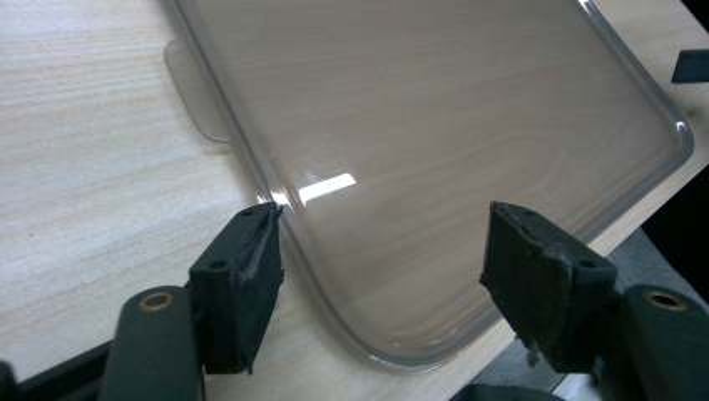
(1) How far off is the spot at pixel [587, 194] from the spot at pixel [263, 24] in m? Use a full sentence.
Solution: Measured in 3D, the distance from the spot at pixel [263, 24] to the spot at pixel [587, 194] is 0.191 metres.
(2) What distance separates the spot at pixel [450, 44] from the camera in m? Use a full sentence.
Solution: Looking through the camera, the spot at pixel [450, 44] is about 0.205 metres away.
(3) In terms of distance from the camera, by what margin does the spot at pixel [571, 84] exceed the spot at pixel [263, 24] in m? Use a full sentence.
Solution: The additional distance from the camera to the spot at pixel [571, 84], beyond the spot at pixel [263, 24], is 0.091 metres.
(4) Estimate the distance between the camera and the spot at pixel [420, 228]. (Unit: m) Use a full sentence.
Solution: The spot at pixel [420, 228] is at a depth of 0.145 metres.
(5) Work out how far the spot at pixel [679, 126] is from the camera's viewpoint. (Unit: m) Use a full sentence.
Solution: In this image, the depth of the spot at pixel [679, 126] is roughly 0.293 metres.
